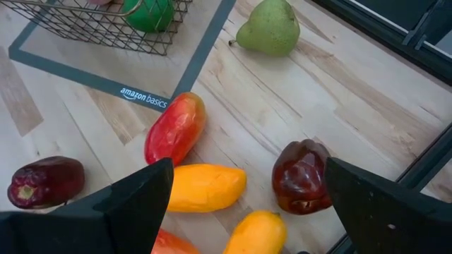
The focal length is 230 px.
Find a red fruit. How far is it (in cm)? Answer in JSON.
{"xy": [47, 182], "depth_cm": 27.9}
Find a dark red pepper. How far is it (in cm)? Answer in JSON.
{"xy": [299, 168], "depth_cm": 24.4}
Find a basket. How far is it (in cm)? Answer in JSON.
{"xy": [79, 20], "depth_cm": 47.4}
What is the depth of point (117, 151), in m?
0.357
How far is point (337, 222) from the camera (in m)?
0.280
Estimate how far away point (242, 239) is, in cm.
25.0
